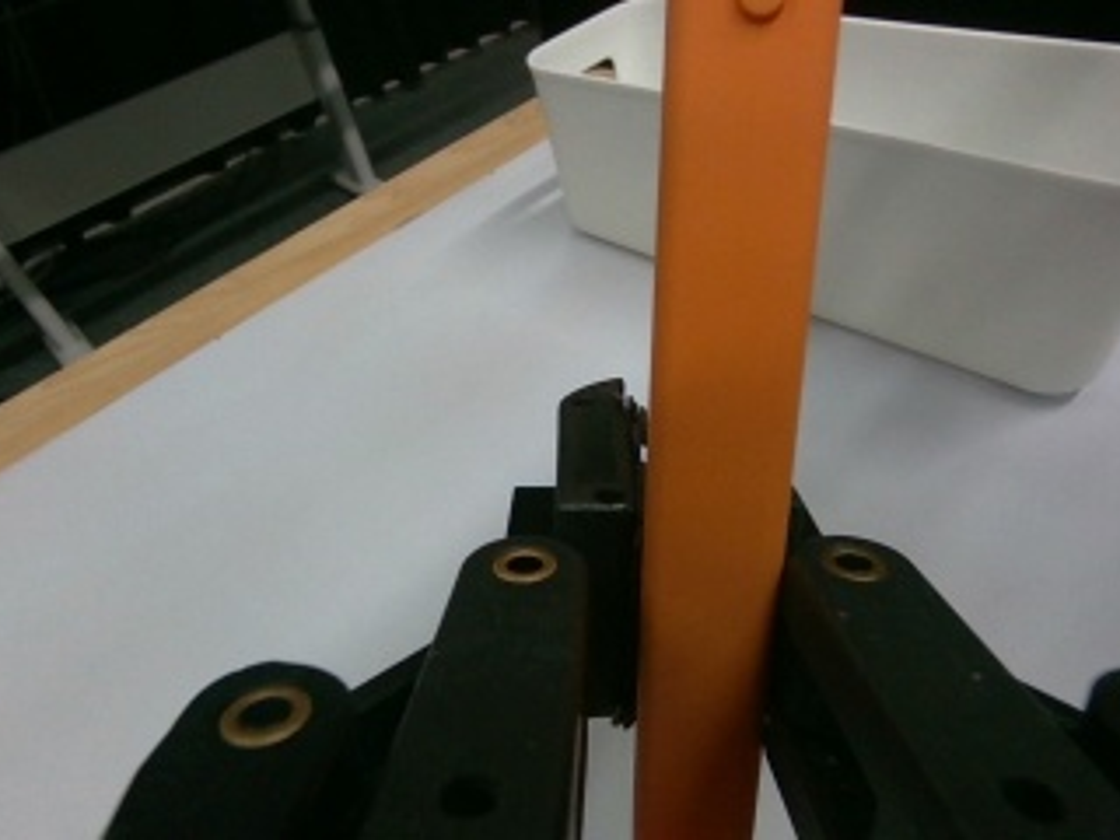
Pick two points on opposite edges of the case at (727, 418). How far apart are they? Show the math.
True size ≈ 1.3 cm
Edges: (648, 415), (795, 422)
Size in pixels = √((795 - 648)² + (422 - 415)²) = 147 px
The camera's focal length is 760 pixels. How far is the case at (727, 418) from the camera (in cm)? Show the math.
Depth = focal length · true size / size in pixels = 760 · 1.3 / 147 = 6.7 cm
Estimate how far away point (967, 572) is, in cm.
24.2
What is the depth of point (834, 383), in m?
0.310
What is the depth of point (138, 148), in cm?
148.3
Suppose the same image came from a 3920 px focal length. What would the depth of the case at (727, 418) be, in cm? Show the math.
Depth = focal length · true size / size in pixels = 3920 · 1.3 / 147 = 34.7 cm
